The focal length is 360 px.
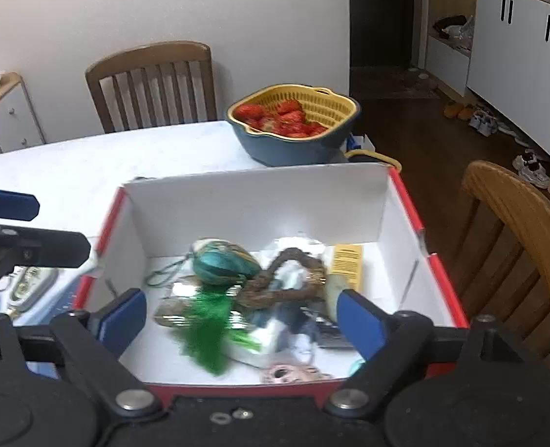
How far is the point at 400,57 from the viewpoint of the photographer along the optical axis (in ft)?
9.35

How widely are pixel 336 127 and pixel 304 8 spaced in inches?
36.51

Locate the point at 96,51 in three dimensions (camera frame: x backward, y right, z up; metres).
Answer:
(-1.124, -0.653, 0.641)

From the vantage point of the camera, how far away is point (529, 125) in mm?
1712

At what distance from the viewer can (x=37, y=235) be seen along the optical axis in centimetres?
14.6

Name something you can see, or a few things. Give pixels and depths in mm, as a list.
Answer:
- white box [252, 204]: 382 mm

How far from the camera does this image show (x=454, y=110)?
2.28 m

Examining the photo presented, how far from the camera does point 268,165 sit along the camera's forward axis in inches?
21.86

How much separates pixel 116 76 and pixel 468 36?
7.723ft

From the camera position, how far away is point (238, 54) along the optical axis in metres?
1.24

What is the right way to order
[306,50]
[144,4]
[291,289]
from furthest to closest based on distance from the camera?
[306,50] → [144,4] → [291,289]

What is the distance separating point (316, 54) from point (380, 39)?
1866mm

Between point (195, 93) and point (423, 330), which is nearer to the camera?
point (423, 330)

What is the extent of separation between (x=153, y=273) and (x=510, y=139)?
2.46 m

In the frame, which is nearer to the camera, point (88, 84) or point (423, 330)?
point (423, 330)

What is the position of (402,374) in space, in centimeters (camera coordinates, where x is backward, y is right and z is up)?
(-6.8, 2.7, -3.2)

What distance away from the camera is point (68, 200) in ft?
1.71

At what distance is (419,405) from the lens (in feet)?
0.18
